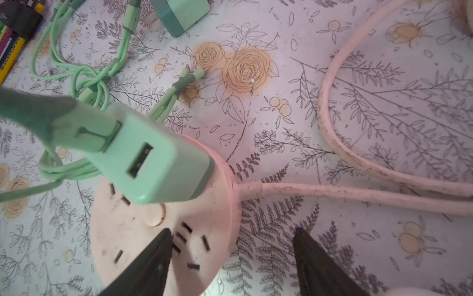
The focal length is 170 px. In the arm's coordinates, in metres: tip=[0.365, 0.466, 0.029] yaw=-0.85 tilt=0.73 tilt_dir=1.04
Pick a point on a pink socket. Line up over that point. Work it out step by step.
Pink socket: pixel (122, 231)
Where the gripper would land: (231, 238)
Error right in the image ≈ -0.064 m
Error up in the image ≈ 0.003 m
Image right, in the arm's axes = (cos(yaw), sin(yaw)) = (cos(-0.85), sin(-0.85)) = (0.660, -0.751)
Image up, in the arm's axes = (-sin(yaw), cos(yaw)) = (0.751, 0.660)
Move = error right * image right + error up * image up = -0.064 * (0.660, -0.751) + 0.003 * (0.751, 0.660) = (-0.040, 0.050) m
Target = tip + move = (0.365, 0.466) + (-0.040, 0.050) = (0.325, 0.516) m
Distance to move = sqrt((-0.040)^2 + 0.050^2) = 0.064 m
Already lined up (within 0.02 m)? 0.064 >= 0.02, so no
